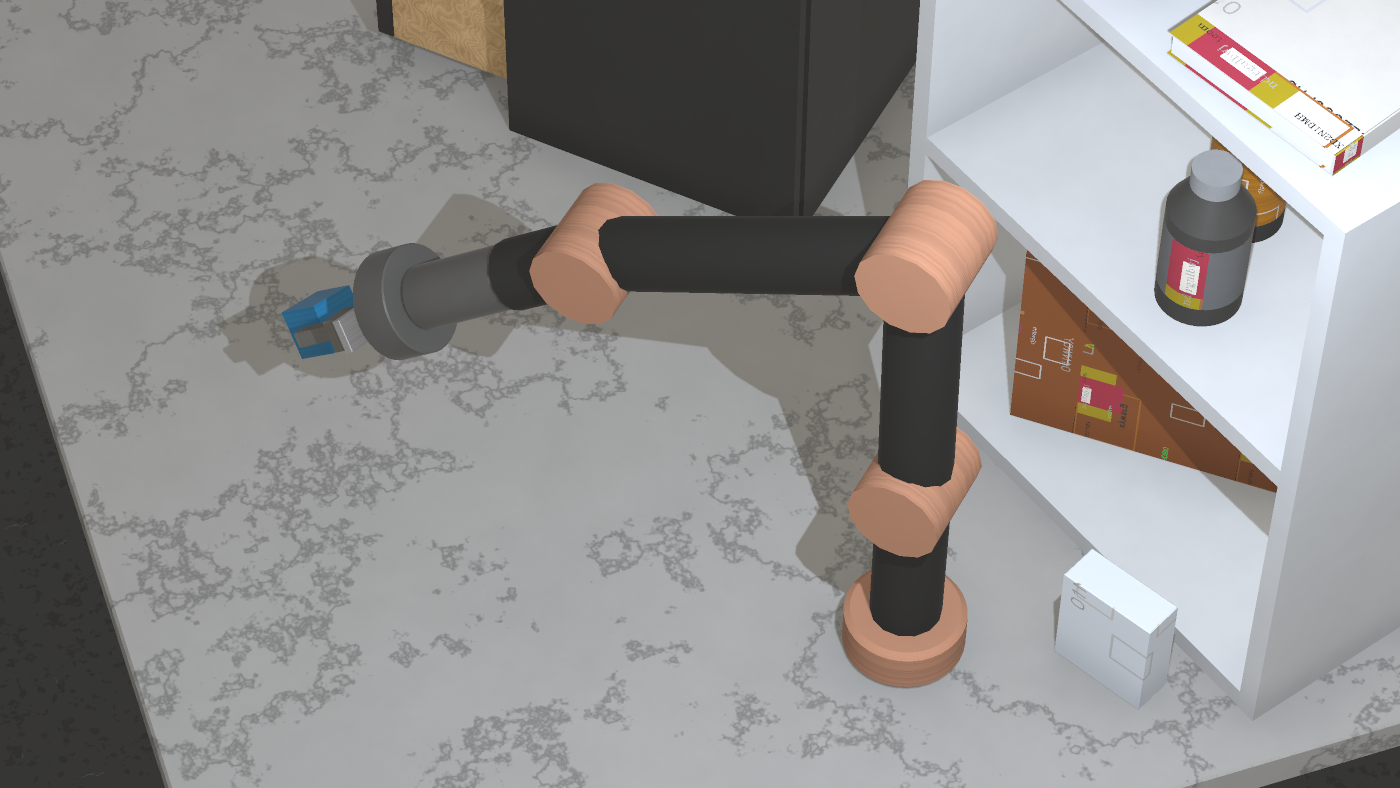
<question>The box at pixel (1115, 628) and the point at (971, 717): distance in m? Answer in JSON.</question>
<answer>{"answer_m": 0.11}</answer>
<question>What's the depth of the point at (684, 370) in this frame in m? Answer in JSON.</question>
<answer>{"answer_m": 2.71}</answer>
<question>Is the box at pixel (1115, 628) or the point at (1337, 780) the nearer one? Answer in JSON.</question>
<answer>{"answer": "box at pixel (1115, 628)"}</answer>
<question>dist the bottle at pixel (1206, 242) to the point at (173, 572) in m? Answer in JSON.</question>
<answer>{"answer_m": 0.71}</answer>
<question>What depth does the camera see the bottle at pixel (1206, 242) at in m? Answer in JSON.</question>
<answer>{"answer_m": 2.36}</answer>
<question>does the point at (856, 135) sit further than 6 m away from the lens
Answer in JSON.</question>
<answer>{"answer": false}</answer>
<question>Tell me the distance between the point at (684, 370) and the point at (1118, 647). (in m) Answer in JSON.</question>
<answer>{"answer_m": 0.38}</answer>
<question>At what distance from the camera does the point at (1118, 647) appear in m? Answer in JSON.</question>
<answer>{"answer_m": 2.50}</answer>
